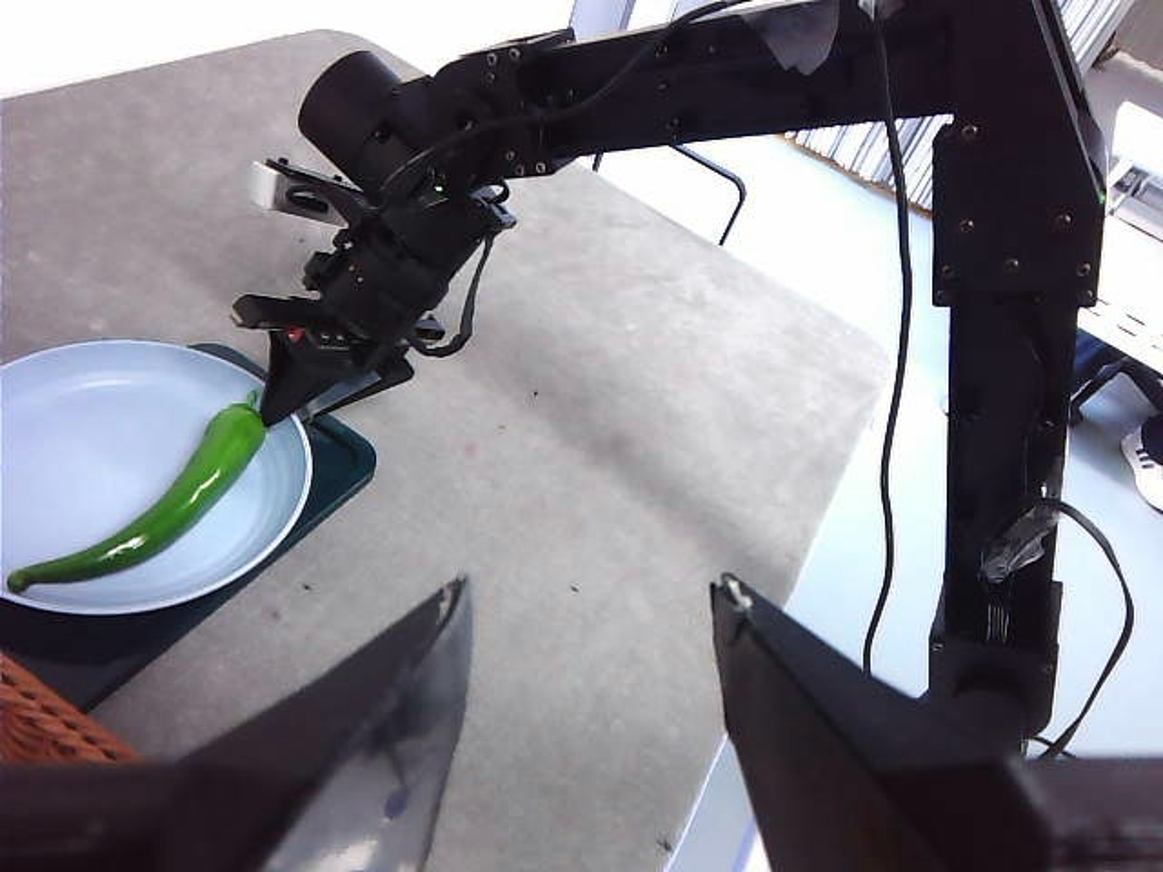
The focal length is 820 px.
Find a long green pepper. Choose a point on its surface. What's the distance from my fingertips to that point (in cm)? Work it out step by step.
Where the fingertips would meet: pixel (602, 635), depth ≈ 12.3 cm
Long green pepper: pixel (166, 511), depth ≈ 47.4 cm
Forward = object depth − fingertip depth = 47.4 − 12.3 = 35.1 cm
Right of the fingertips ≈ -24.6 cm
Down from the fingertips ≈ 1.3 cm
Total distance = √(forward² + right² + down²) = √(35.1² + (-24.6)² + 1.3²) = 42.9 cm
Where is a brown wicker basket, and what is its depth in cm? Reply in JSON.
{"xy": [28, 729], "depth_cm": 35.8}
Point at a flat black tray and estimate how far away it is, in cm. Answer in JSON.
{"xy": [337, 464], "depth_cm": 55.3}
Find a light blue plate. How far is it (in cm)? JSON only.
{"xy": [91, 418], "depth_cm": 51.7}
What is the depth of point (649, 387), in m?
0.725
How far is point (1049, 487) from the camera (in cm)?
39.2
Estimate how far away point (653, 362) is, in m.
0.752
